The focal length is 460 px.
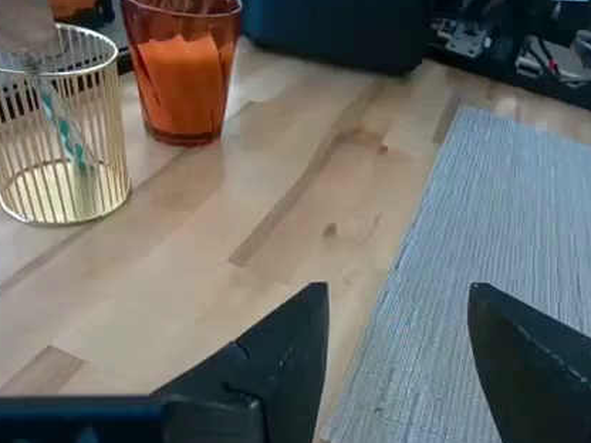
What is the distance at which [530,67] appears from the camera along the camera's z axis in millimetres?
689

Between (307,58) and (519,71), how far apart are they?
0.34 metres

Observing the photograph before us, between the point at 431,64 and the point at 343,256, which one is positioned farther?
the point at 431,64

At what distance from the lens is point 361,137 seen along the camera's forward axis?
46.7cm

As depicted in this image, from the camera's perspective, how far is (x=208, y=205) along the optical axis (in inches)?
13.83

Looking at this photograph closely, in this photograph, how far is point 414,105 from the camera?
21.66 inches

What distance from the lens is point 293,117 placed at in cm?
47.9

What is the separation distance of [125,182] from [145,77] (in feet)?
0.30

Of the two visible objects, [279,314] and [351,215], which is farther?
[351,215]

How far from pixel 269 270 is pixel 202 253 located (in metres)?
0.04

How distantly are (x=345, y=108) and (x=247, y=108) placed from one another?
110 mm

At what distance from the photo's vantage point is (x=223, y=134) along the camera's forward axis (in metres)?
0.43

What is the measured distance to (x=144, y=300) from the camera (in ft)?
0.91

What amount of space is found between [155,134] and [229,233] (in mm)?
140

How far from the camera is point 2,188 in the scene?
31.3 cm

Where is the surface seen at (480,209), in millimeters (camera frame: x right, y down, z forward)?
(164, -11, 389)

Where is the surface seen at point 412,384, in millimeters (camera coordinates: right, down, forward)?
(64, 89, 246)

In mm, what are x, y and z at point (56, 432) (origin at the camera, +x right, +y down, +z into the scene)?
(-18, 16, 38)

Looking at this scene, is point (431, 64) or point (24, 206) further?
point (431, 64)

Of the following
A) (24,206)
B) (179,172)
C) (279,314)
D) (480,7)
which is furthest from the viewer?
(480,7)

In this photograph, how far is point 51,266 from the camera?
289 mm

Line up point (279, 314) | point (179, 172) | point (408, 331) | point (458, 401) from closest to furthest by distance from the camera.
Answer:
point (279, 314)
point (458, 401)
point (408, 331)
point (179, 172)

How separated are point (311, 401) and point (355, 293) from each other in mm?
213
